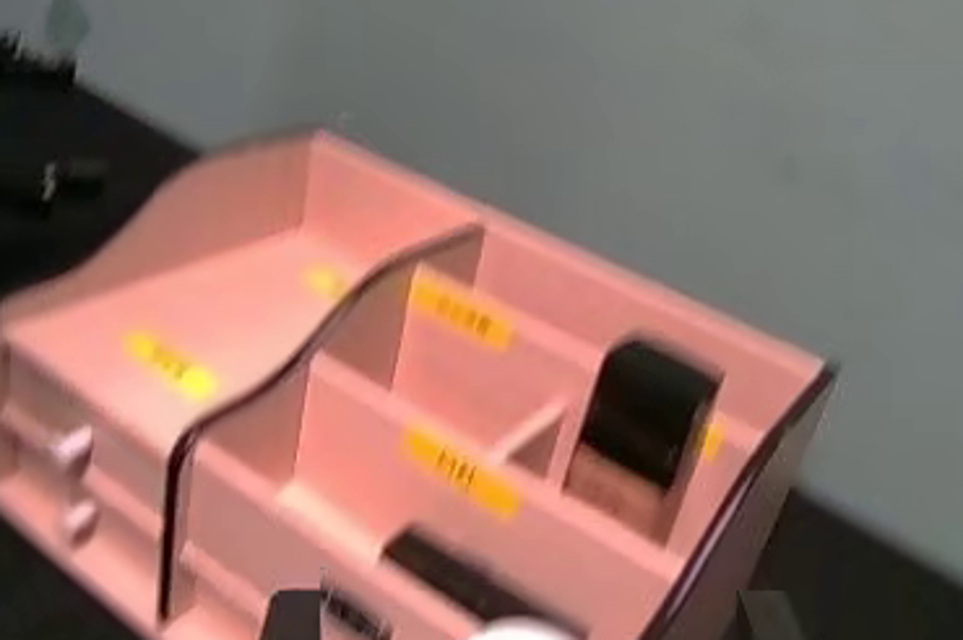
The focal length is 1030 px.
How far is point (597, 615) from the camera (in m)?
0.341
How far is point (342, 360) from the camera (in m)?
0.406
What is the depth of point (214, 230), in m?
0.478
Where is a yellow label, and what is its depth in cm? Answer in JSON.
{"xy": [443, 461], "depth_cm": 36.2}
